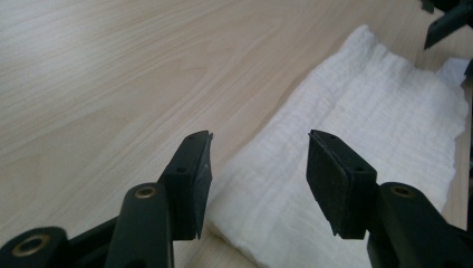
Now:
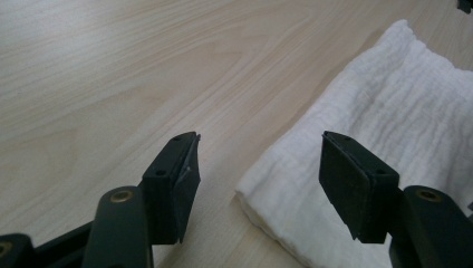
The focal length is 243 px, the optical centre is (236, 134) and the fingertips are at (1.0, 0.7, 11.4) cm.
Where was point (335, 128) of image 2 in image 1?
[294, 137]
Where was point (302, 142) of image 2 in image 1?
[261, 153]
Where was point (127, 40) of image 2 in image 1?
[100, 60]
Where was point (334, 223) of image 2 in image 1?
[292, 229]
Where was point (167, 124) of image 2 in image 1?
[132, 143]
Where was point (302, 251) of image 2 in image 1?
[260, 258]
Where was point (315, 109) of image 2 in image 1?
[276, 119]
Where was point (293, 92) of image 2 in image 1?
[258, 102]
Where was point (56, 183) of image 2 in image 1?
[19, 210]
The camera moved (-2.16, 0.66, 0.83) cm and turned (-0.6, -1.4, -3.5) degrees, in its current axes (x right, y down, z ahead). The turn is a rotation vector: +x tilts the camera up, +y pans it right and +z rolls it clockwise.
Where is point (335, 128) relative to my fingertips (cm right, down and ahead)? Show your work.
In image 1: (294, 137)
Lens distortion: small
Without the rotation = (294, 137) rotated by (0.6, 1.4, 3.5) degrees = (300, 138)
Disparity in x = 300 − 335 = -35 px
Pixels from centre = 300 − 236 = 64 px
Depth = (focal length × move right − pixels from centre × move ahead) ÷ disparity = (243 × (-2.16) − 64 × 0.83) ÷ (-35) = (-524.88 − 53.12) ÷ (-35) = -578 ÷ (-35) = 16.5 cm
Right of the camera = (x − centre x) × depth ÷ focal length = (335 − 236) × 16.5 ÷ 243 = 6.7 cm
Down from the camera = (y − centre y) × depth ÷ focal length = (128 − 134) × 16.5 ÷ 243 = -0.4 cm
From the fingertips = (right, down, depth) − fingertips = (6.7, -0.4, 16.5) − (1.0, 0.7, 11.4) = (5.7, -1.1, 5.1) cm
Between the fingers? no
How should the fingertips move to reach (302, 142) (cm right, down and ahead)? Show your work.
In image 1: (261, 153)
Lens distortion: small
Without the rotation = (261, 153) rotated by (0.6, 1.4, 3.5) degrees = (266, 152)
Disparity in x = 266 − 302 = -36 px
Pixels from centre = 266 − 236 = 30 px
Depth = (focal length × move right − pixels from centre × move ahead) ÷ disparity = (243 × (-2.16) − 30 × 0.83) ÷ (-36) = (-524.88 − 24.9) ÷ (-36) = -549.78 ÷ (-36) = 15.3 cm
Right of the camera = (x − centre x) × depth ÷ focal length = (302 − 236) × 15.3 ÷ 243 = 4.2 cm
Down from the camera = (y − centre y) × depth ÷ focal length = (142 − 134) × 15.3 ÷ 243 = 0.5 cm
From the fingertips = (right, down, depth) − fingertips = (4.2, 0.5, 15.3) − (1.0, 0.7, 11.4) = (3.2, -0.2, 3.9) cm
Between the fingers? no
